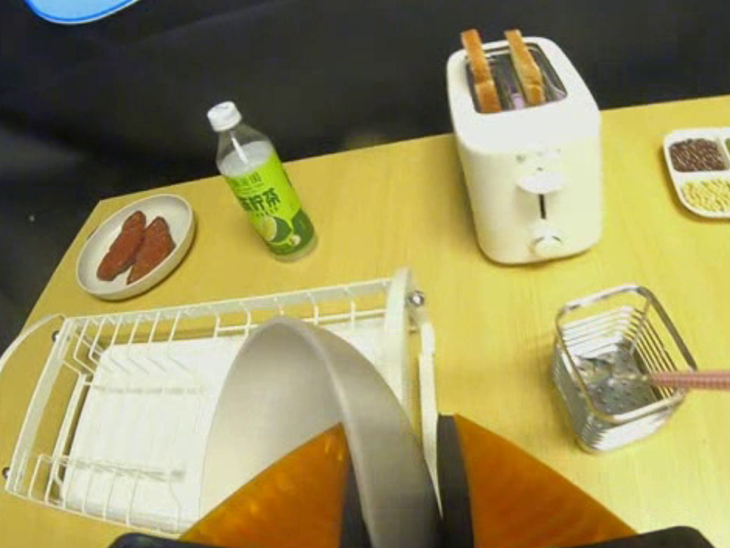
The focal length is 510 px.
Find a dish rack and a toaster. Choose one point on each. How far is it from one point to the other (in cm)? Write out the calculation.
Dish rack: at (106, 460), depth ≈ 38.3 cm
Toaster: at (527, 146), depth ≈ 38.2 cm
Gap in the image plane ≈ 51.9 cm
Depth gap = 38.3 − 38.2 = 0.1 cm
Total distance = √(gap in the image plane² + depth gap²) = √(51.9² + 0.1²) = 51.9 cm
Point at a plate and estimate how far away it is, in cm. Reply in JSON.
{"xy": [168, 208], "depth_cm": 67.4}
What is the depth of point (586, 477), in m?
0.31
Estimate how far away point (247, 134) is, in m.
0.47
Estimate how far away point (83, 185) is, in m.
0.78
